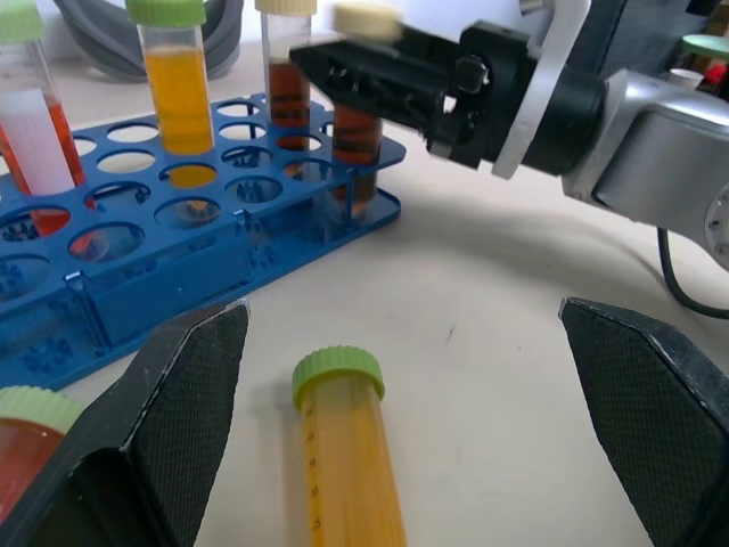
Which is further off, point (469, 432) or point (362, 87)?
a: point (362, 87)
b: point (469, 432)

a

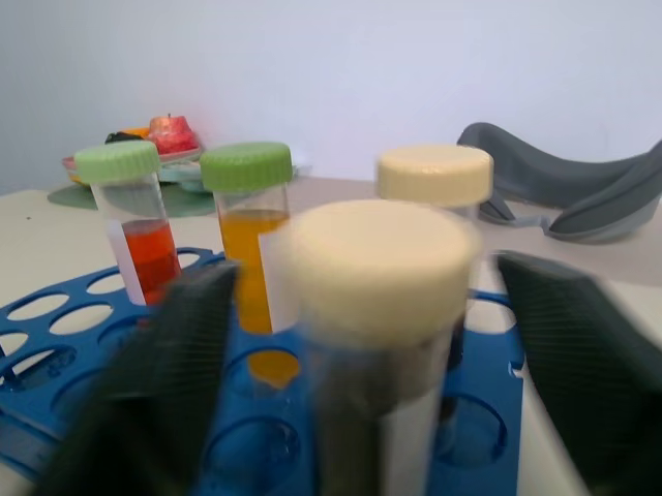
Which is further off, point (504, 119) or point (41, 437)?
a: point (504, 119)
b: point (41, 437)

a

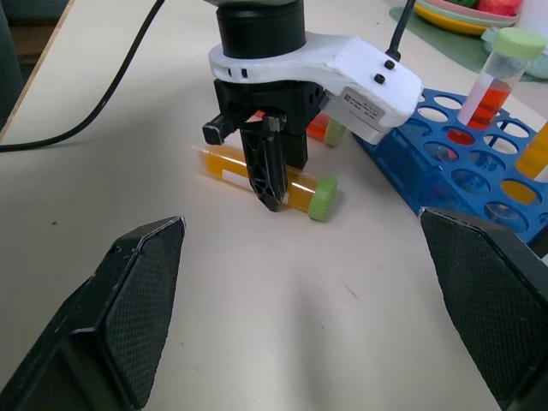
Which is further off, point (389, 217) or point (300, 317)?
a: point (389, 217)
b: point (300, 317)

a

